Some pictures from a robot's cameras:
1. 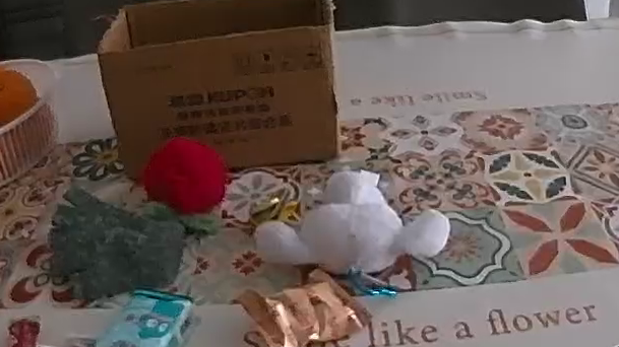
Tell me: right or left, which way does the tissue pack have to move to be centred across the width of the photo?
right
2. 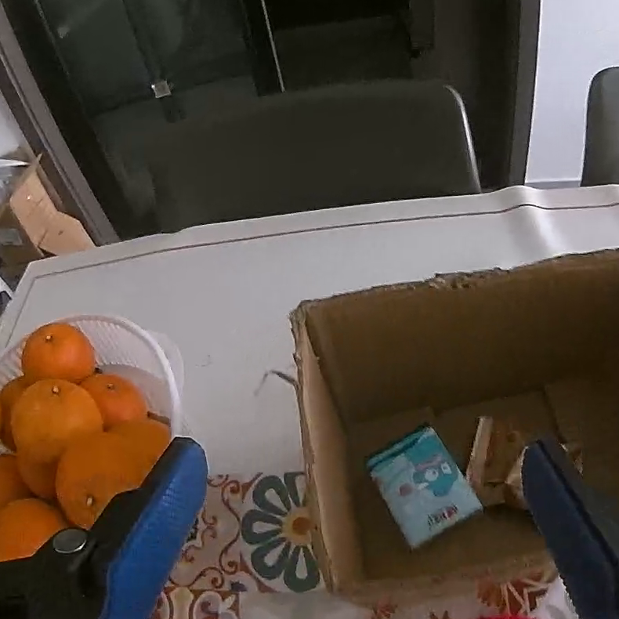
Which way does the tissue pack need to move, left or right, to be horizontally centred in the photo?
left
